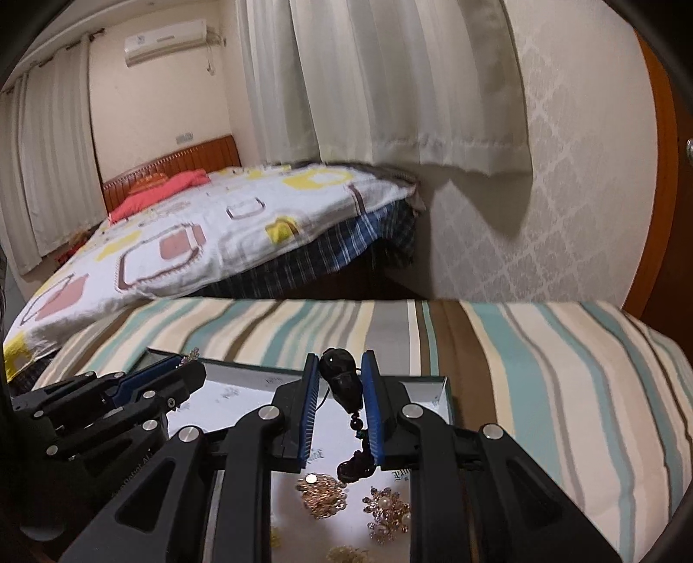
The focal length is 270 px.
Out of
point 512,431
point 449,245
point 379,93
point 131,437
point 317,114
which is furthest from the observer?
point 317,114

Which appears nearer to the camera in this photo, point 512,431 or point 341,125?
point 512,431

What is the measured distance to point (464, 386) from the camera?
0.683ft

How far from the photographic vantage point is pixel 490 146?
1.462ft

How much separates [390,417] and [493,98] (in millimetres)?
642

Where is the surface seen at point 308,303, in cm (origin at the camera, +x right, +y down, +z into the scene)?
(-4.5, 1.0, 39.5)

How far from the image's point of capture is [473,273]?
76.8 centimetres

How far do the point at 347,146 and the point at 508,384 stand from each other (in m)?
0.912

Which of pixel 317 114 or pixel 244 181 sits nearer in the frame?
pixel 317 114

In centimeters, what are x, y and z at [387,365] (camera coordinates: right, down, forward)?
(4.6, 6.5, 24.2)

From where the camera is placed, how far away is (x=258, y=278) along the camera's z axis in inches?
25.70

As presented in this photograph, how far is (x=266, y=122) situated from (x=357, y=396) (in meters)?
1.499

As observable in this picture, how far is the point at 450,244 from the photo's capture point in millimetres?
797

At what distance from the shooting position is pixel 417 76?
0.517 meters

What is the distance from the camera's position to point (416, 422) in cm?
6.9

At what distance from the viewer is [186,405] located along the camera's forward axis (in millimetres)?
227

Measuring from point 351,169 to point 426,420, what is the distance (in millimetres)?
971
